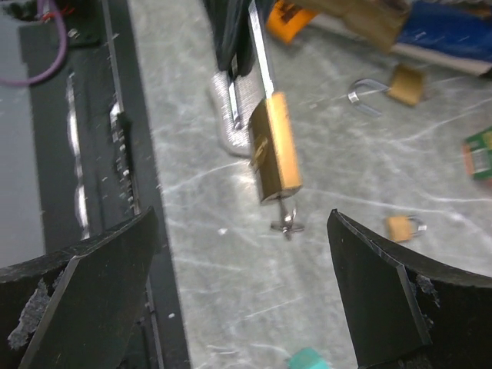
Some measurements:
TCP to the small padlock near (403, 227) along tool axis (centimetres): 15.3
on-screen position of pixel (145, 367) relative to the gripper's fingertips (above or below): below
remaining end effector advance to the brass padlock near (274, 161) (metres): 0.015
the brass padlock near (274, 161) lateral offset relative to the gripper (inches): 0.6 to the right
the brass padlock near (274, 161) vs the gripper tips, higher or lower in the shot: higher
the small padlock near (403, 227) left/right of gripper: right
